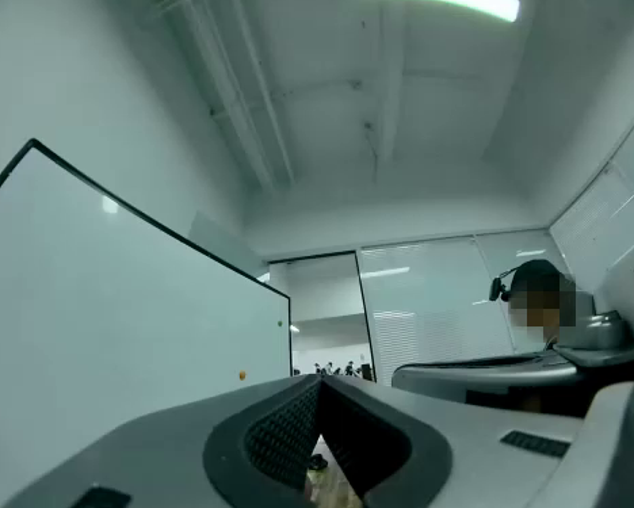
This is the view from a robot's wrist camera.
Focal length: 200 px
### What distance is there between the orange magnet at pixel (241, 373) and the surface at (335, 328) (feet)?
It's about 10.5 feet.

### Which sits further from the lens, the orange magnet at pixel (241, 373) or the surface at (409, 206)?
I'd go with the surface at (409, 206).

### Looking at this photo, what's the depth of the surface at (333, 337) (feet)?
Estimated at 11.7 feet.

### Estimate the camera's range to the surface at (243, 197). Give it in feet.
Somewhere near 7.4 feet.

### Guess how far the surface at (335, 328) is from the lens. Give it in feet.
Maybe 11.9 feet.

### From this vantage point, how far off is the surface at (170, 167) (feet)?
Somewhere near 3.8 feet.

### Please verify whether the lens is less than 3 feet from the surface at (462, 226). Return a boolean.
False

